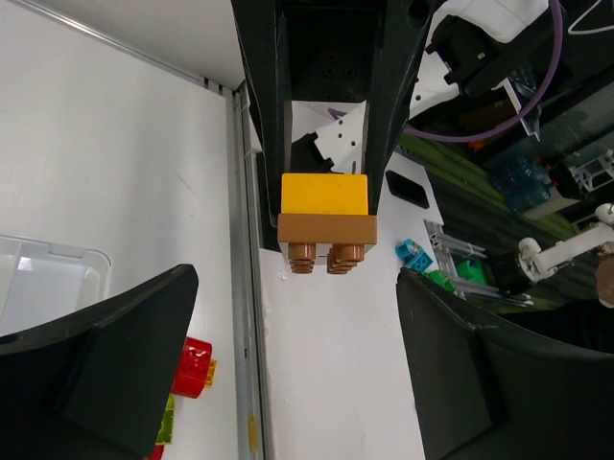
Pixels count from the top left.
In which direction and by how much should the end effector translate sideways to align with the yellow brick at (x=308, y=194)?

Right 6 mm

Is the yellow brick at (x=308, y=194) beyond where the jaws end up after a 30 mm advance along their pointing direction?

No

